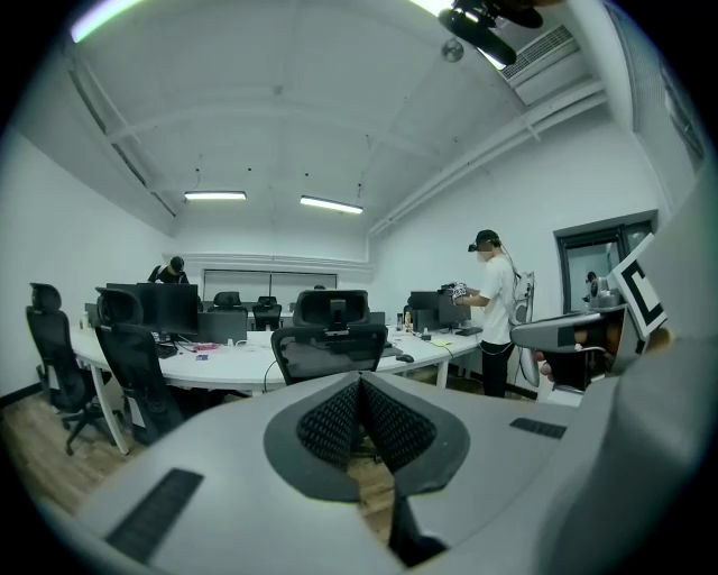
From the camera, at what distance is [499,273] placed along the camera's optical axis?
1.09 metres

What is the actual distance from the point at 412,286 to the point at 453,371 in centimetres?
170.3

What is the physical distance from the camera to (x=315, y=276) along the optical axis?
452.9 cm

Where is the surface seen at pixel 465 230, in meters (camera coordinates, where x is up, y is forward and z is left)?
(0.880, 2.228, -1.628)

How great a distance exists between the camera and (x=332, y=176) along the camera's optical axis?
9.641 ft

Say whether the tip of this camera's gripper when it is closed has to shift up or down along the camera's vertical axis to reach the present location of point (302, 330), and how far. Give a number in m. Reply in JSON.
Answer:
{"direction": "down", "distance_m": 0.111}

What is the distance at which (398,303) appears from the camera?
363.9 cm

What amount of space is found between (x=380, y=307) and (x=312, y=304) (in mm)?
3738

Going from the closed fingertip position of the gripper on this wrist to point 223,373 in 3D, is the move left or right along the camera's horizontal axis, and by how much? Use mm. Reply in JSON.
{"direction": "left", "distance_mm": 667}

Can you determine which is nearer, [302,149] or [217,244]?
[302,149]

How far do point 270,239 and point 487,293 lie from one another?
4.22 metres

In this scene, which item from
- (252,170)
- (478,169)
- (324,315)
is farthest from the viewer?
(252,170)

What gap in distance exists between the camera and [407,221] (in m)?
3.49

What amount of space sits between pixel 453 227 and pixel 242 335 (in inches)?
120.23

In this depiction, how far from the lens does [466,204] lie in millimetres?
2183

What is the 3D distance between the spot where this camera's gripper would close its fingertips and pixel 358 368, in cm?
74.9

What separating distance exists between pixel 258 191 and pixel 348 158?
2.08 meters

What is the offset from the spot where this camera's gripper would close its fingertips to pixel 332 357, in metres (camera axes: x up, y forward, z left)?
(-0.249, 0.604, 0.114)

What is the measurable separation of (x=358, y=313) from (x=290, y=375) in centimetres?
41.6

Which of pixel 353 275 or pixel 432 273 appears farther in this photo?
pixel 353 275

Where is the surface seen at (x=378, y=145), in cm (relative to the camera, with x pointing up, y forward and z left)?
(227.8, 220.3, -34.7)

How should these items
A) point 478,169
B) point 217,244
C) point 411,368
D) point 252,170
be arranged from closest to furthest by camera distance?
1. point 411,368
2. point 478,169
3. point 252,170
4. point 217,244

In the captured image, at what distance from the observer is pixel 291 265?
12.762 ft

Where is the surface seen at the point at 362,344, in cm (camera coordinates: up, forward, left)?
(-24.7, 73.9, -2.8)

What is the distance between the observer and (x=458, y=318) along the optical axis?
1.72 meters

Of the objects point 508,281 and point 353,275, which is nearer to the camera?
point 508,281

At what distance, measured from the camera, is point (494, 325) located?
111.6 centimetres
